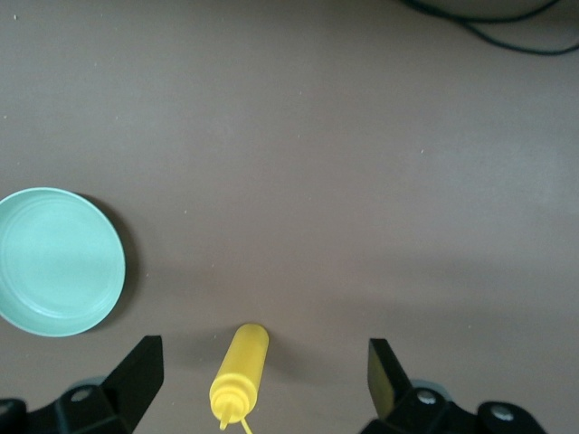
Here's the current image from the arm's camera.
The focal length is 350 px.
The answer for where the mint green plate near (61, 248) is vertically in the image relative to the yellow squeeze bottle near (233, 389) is up.
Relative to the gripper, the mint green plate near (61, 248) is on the left.
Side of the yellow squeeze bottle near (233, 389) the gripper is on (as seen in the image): right
